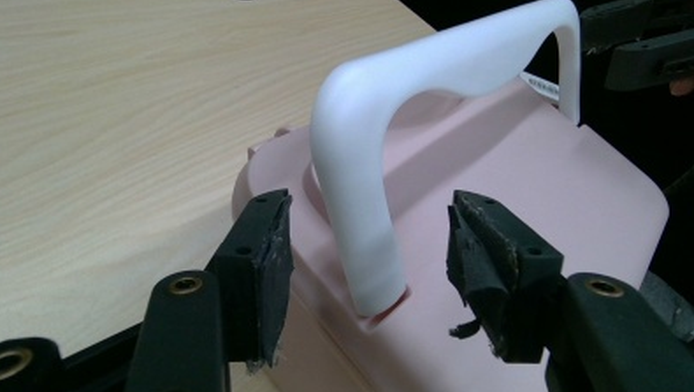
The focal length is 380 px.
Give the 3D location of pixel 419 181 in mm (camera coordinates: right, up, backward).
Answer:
(32, 6, -171)

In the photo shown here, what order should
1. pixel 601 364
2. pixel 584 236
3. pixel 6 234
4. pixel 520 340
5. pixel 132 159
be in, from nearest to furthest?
pixel 601 364 → pixel 520 340 → pixel 584 236 → pixel 6 234 → pixel 132 159

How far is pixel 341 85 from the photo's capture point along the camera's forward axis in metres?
0.106

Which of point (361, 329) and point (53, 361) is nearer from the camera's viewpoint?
point (53, 361)

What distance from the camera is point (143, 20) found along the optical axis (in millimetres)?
394

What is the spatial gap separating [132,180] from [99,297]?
0.093 meters

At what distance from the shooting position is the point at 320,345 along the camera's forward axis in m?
0.142

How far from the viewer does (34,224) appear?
24.5 centimetres

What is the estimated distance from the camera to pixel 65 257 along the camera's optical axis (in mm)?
240

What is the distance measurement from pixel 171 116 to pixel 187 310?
0.314 meters

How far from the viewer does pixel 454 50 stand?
134 mm

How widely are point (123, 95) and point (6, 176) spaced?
11.2 cm

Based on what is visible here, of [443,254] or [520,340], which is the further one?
[443,254]

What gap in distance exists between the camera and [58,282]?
0.756ft

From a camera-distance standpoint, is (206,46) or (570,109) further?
(206,46)

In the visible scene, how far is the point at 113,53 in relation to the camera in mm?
353

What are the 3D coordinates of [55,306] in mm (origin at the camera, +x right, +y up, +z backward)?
(-176, -67, -222)

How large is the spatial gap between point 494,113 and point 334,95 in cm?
14.3

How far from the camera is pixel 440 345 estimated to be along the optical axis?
116 millimetres

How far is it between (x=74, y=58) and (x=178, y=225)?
197 mm

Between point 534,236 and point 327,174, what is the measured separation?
0.176 feet

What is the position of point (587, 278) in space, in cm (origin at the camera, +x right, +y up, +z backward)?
(4.4, -1.5, -7.1)

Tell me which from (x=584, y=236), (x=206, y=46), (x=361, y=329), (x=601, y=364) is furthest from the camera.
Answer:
(x=206, y=46)
